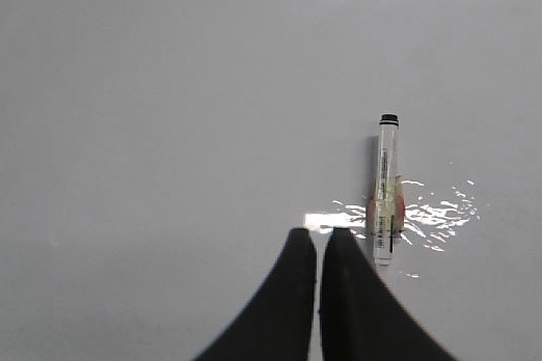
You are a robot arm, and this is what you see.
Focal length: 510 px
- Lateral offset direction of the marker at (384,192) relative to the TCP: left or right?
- right
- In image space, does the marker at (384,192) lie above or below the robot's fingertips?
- above
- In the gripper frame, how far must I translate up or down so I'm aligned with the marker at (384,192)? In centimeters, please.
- 12.0 centimeters down
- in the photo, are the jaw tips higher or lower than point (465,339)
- higher
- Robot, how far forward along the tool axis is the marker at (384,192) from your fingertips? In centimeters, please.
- approx. 25.3 centimeters
